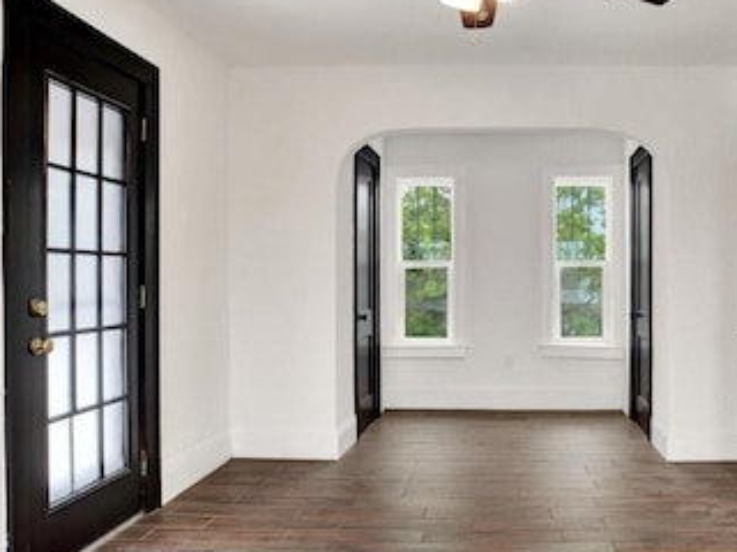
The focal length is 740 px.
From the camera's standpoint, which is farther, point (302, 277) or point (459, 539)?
point (302, 277)

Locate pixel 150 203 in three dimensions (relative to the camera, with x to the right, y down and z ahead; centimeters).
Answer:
(-105, -36, 393)

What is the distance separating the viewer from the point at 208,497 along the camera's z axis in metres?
4.10

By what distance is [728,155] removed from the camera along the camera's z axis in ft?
14.6

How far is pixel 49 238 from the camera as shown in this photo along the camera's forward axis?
3.16m

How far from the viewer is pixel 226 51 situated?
15.2 feet

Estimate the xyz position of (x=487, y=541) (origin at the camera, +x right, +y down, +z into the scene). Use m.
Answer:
(0.53, 1.16, 3.21)

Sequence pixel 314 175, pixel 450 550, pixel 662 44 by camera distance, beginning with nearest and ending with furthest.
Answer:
pixel 450 550
pixel 662 44
pixel 314 175

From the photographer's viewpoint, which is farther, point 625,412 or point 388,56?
point 625,412

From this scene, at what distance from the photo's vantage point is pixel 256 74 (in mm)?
4965

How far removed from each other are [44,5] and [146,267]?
1.29m

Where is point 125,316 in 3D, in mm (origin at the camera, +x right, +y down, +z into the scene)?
(-1114, 191, 3750)

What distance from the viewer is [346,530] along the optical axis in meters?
3.47

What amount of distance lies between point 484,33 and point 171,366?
2453 millimetres

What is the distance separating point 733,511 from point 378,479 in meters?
1.95

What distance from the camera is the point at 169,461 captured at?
162 inches

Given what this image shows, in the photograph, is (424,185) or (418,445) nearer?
(418,445)

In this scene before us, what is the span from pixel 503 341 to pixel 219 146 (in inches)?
118

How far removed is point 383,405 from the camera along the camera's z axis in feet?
22.0

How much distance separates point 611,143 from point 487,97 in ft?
6.86

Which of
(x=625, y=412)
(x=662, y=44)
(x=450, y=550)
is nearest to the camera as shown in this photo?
(x=450, y=550)

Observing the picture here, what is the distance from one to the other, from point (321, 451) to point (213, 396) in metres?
0.76

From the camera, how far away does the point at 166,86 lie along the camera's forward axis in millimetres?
4128
